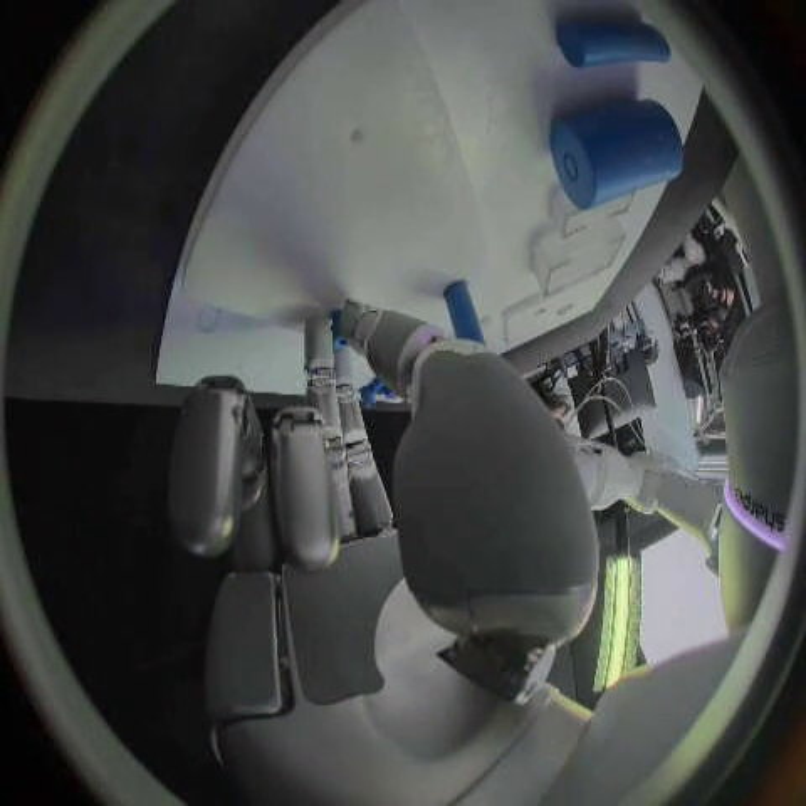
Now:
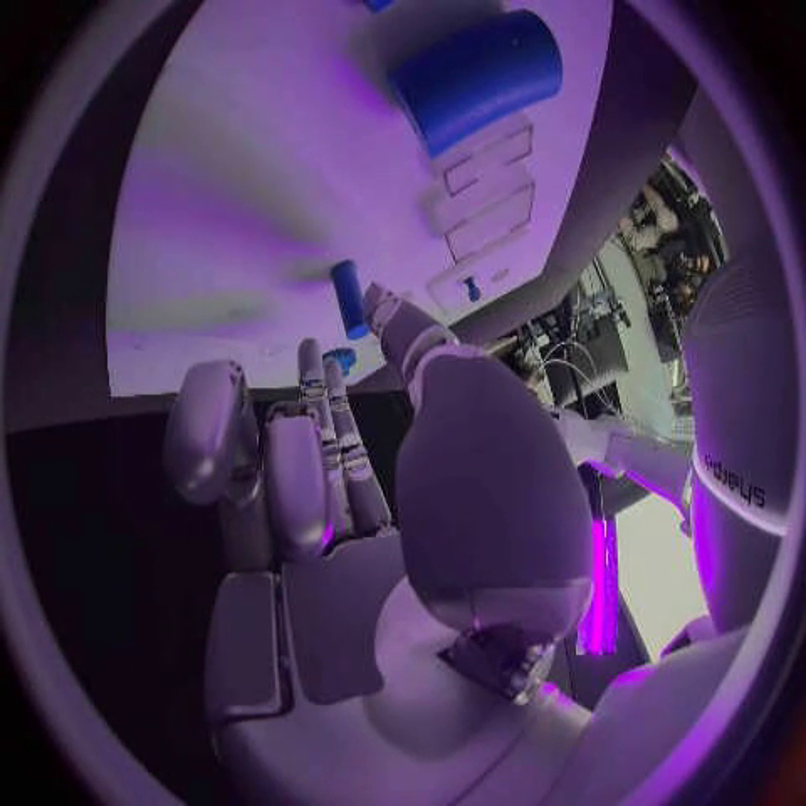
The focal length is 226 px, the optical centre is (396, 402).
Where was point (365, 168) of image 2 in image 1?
[505, 195]
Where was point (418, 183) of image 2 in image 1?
[537, 220]
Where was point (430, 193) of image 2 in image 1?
[541, 230]
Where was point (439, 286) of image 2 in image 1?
[514, 315]
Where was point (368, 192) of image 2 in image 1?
[498, 218]
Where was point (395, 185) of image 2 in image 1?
[520, 217]
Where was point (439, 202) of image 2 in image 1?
[546, 239]
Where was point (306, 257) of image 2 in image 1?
[420, 269]
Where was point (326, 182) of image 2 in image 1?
[470, 197]
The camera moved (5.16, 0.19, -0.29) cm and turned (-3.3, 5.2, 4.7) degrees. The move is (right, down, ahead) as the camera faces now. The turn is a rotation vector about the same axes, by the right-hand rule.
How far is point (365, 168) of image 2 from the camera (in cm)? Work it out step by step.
Match in image 1: (505, 195)
Lens distortion: too large to triangulate
Estimated depth ≈ 8.4 cm
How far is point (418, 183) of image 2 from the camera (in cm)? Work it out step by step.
Match in image 1: (537, 220)
Lens distortion: too large to triangulate
Estimated depth ≈ 10.2 cm
